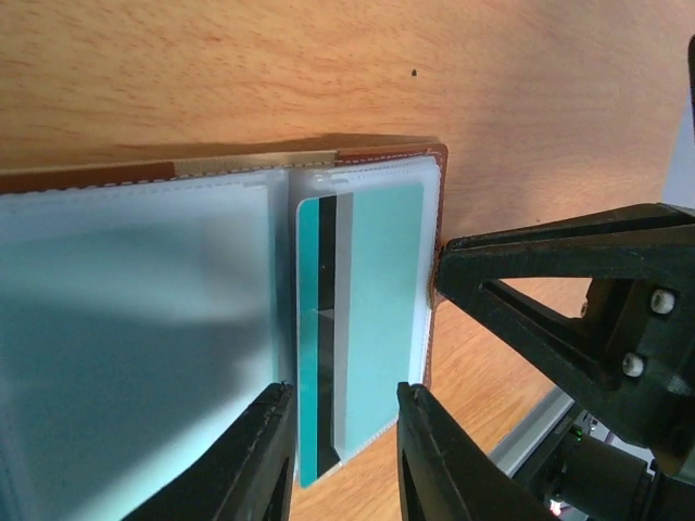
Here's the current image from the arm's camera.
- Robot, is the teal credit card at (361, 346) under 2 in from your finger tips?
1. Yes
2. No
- 1
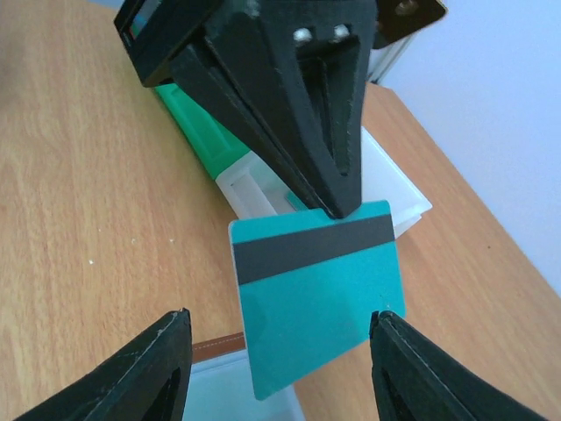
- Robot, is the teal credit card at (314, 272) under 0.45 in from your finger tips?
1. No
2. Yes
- 1
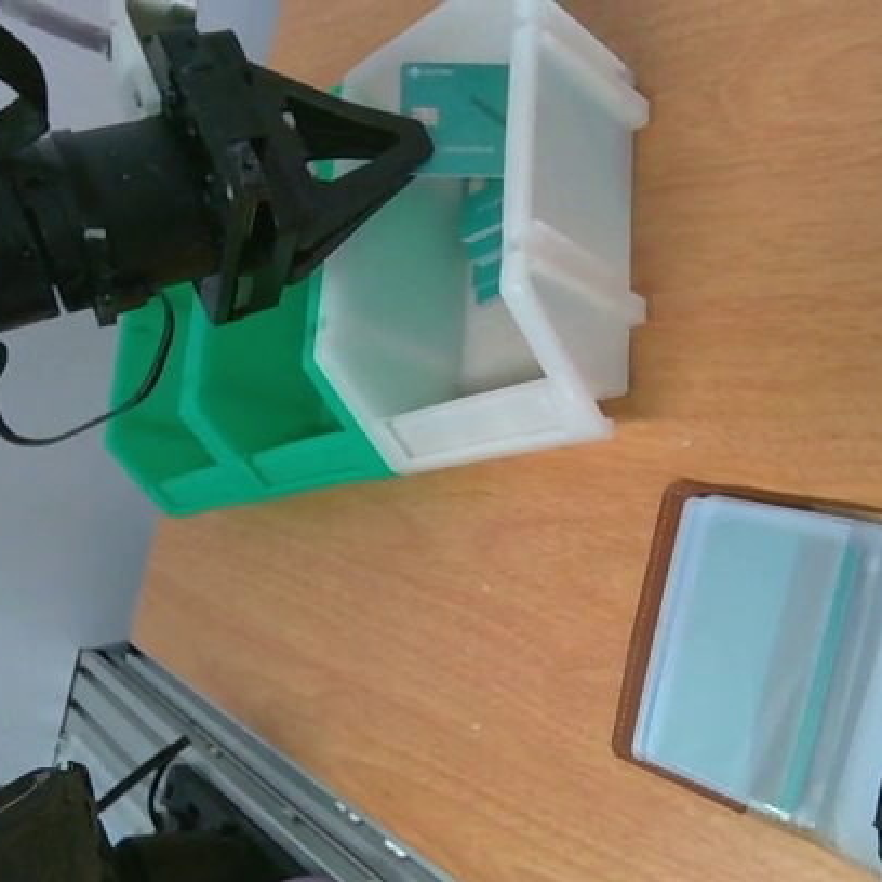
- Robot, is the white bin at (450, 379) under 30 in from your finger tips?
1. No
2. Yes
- 2
